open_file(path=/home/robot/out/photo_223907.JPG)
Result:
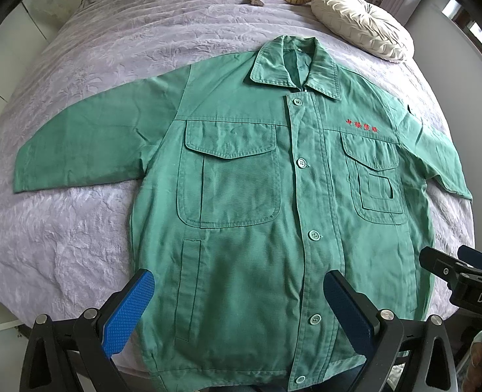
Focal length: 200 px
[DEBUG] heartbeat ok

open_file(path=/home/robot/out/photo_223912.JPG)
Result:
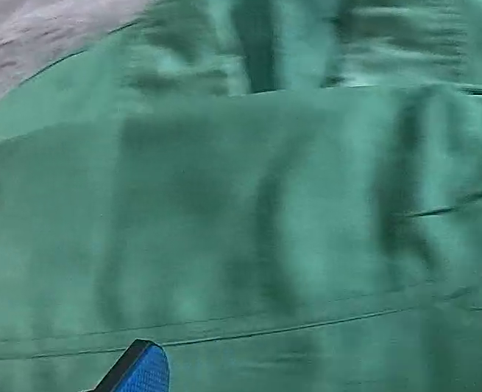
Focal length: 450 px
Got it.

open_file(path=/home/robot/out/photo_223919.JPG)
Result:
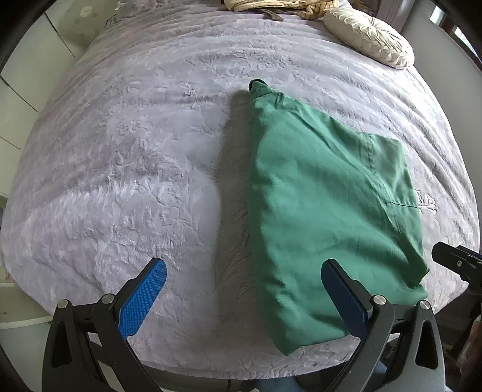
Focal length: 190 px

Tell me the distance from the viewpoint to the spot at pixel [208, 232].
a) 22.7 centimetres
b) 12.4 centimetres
a
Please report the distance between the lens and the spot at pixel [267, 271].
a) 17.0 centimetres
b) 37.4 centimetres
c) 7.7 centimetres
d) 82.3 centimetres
a
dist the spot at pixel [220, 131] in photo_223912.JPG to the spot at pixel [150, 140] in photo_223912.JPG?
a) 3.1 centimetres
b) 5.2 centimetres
a
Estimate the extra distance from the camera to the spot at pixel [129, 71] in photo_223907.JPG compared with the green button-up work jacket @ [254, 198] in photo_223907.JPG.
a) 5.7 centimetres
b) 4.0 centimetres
b
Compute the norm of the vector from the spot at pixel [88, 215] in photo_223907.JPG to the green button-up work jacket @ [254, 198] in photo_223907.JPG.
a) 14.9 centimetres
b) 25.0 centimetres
b
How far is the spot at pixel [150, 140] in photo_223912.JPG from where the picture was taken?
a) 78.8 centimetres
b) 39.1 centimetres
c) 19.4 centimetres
c
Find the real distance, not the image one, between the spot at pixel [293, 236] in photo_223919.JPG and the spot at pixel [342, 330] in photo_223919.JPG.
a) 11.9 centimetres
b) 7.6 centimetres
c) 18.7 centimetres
a
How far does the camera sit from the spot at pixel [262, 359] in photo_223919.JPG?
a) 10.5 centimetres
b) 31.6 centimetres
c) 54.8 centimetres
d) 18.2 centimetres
d
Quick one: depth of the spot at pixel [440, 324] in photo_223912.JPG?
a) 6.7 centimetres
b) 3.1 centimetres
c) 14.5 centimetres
c
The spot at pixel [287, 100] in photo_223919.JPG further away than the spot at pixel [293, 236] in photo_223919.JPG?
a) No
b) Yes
b
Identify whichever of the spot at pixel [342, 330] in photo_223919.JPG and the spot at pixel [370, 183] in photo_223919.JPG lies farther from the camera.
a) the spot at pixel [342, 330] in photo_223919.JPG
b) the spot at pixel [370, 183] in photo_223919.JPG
b
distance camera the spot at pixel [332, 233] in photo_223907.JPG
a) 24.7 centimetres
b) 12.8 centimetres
a
